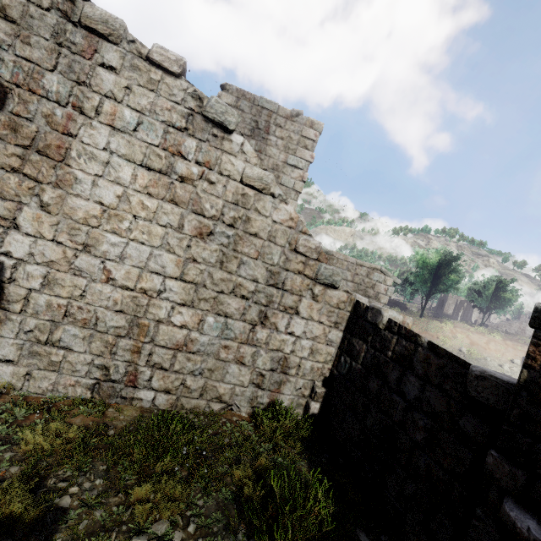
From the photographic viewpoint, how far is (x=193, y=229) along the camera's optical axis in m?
5.61

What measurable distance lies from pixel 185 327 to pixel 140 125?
13.4ft

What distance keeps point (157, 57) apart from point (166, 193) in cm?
251

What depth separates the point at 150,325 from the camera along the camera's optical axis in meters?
5.53

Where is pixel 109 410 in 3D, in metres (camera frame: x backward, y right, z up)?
(-5.25, -3.13, -2.72)

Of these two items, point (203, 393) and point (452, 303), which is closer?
point (203, 393)

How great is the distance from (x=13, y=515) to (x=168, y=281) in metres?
3.65

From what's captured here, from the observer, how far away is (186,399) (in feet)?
19.3

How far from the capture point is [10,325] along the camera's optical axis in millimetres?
4898

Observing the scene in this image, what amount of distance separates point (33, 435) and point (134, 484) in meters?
1.67

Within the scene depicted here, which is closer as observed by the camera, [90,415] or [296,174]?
[90,415]

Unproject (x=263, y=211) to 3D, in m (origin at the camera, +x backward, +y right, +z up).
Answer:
(-6.02, -0.16, 1.31)

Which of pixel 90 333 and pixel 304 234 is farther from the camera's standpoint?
pixel 304 234

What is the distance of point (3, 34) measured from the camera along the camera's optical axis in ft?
14.9

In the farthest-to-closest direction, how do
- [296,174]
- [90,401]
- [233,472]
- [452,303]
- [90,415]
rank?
[452,303]
[296,174]
[90,401]
[90,415]
[233,472]

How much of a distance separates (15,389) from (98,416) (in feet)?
5.38

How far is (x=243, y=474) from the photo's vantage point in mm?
4320

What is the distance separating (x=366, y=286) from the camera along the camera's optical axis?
12.7 m

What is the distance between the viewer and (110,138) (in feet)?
16.7

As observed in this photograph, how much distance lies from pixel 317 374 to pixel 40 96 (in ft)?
26.2

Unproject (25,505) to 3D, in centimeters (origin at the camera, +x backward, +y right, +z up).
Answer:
(-321, -290, -279)

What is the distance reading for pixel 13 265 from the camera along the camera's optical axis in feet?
15.8

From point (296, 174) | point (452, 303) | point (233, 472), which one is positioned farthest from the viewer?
point (452, 303)
